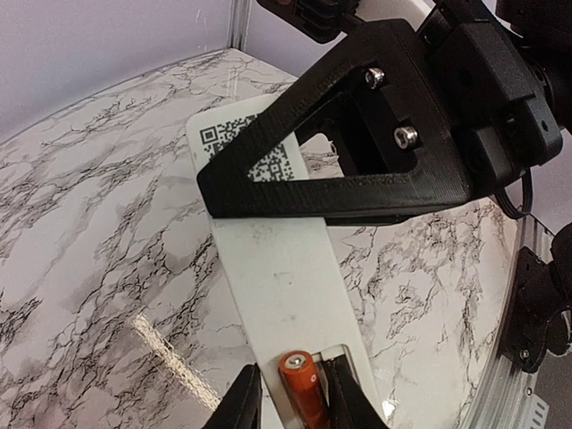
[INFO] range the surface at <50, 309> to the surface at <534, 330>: 0.542 m
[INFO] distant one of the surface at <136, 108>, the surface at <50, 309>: the surface at <136, 108>
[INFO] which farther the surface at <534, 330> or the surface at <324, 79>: the surface at <534, 330>
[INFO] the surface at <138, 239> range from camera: 0.283 m
